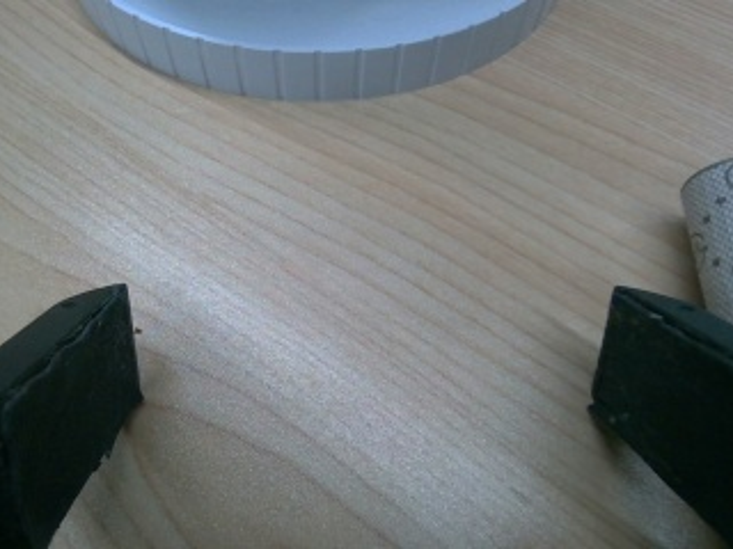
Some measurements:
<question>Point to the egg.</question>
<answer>egg not visible</answer>
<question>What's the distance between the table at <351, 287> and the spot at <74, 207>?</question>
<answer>6.8 cm</answer>
